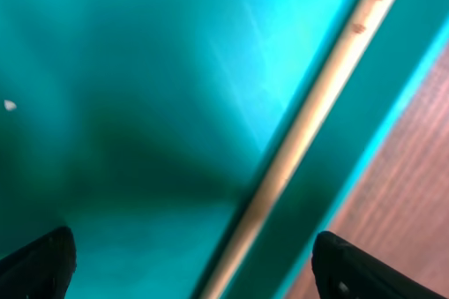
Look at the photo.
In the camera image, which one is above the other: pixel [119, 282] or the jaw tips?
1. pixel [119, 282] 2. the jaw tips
2.
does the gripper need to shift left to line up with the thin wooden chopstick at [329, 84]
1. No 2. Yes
1.
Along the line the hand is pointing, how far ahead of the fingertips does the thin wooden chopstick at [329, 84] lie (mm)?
19 mm
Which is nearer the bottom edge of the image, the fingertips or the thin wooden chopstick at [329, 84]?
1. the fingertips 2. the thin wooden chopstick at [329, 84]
1.
